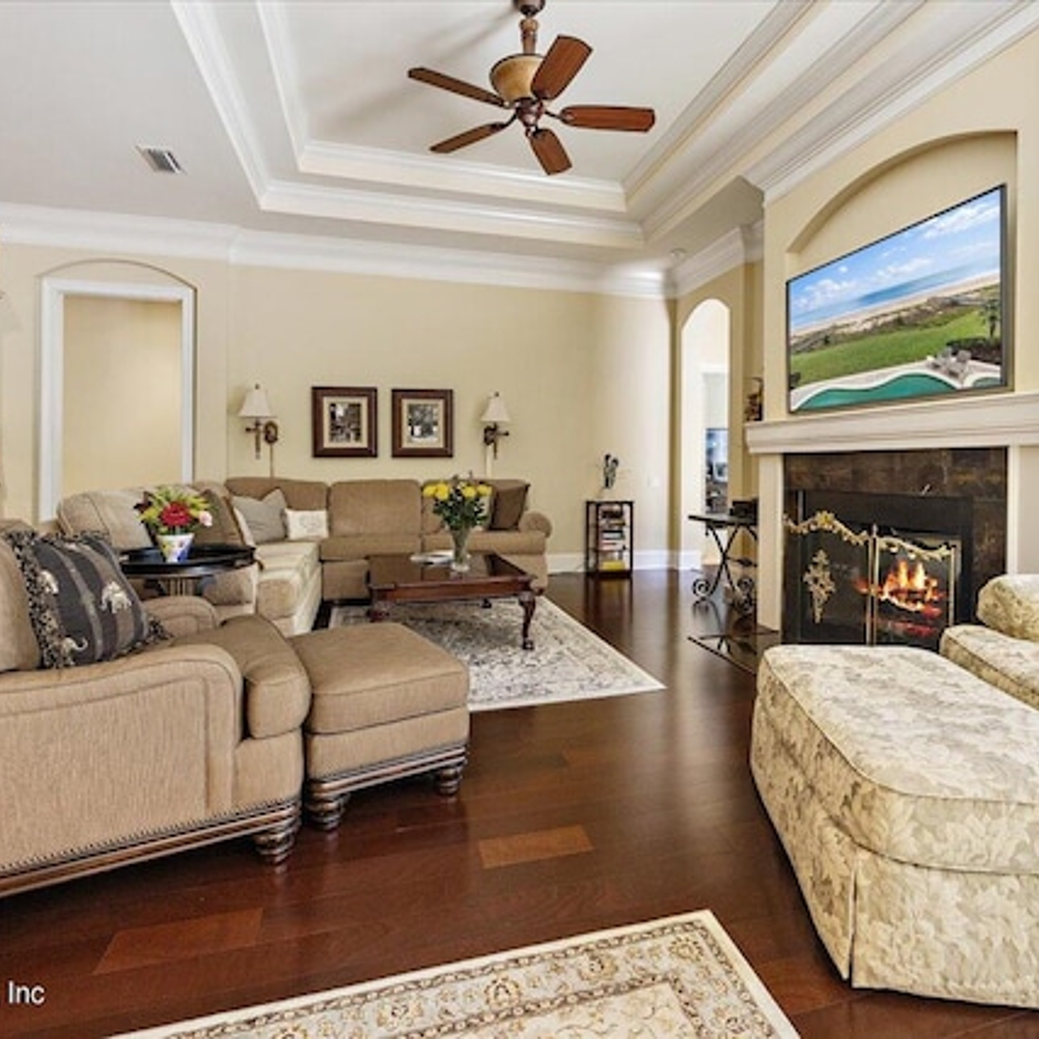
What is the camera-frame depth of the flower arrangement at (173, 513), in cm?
306.8
